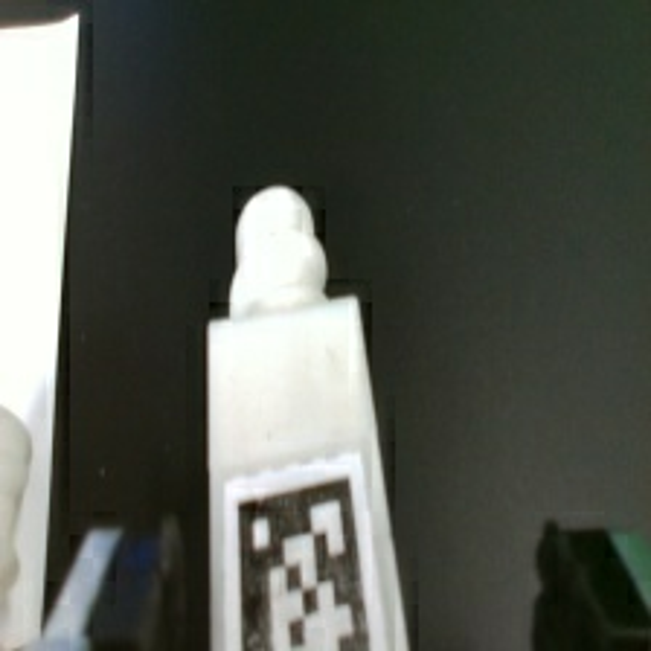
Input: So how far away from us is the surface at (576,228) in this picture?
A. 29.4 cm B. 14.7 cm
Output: B.
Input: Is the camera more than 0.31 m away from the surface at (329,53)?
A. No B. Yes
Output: A.
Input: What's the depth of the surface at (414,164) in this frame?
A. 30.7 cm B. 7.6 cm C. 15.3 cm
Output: C.
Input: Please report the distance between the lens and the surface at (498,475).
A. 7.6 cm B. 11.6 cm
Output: B.
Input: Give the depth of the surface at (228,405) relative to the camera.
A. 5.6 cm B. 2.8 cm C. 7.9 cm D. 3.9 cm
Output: C.
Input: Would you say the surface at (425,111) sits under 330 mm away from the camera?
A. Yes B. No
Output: A.
